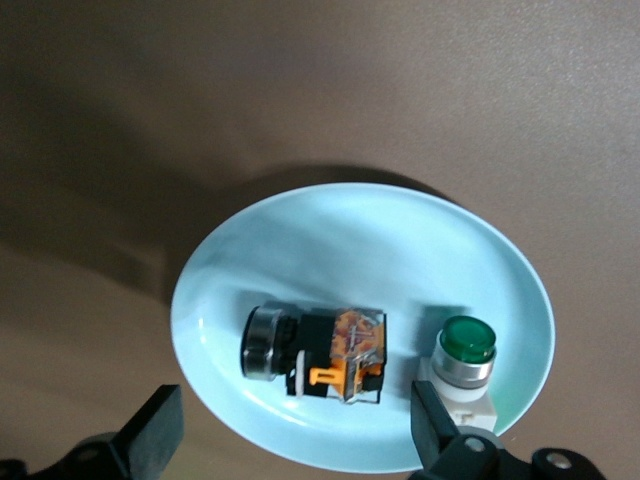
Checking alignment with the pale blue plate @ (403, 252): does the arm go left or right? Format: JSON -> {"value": "right"}
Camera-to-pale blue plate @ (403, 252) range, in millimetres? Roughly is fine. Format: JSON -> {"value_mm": 174}
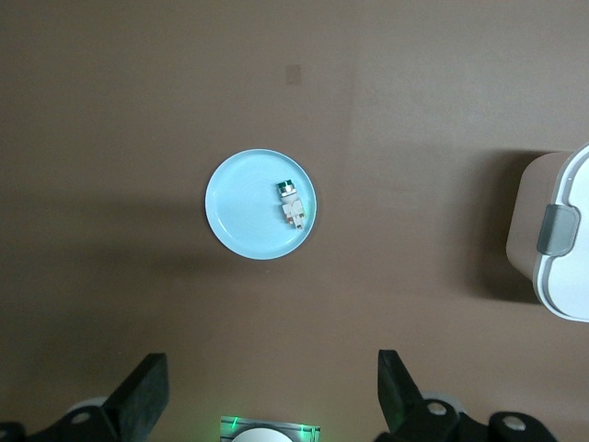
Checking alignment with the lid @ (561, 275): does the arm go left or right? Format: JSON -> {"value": "right"}
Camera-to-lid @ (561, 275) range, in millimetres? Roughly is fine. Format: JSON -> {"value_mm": 449}
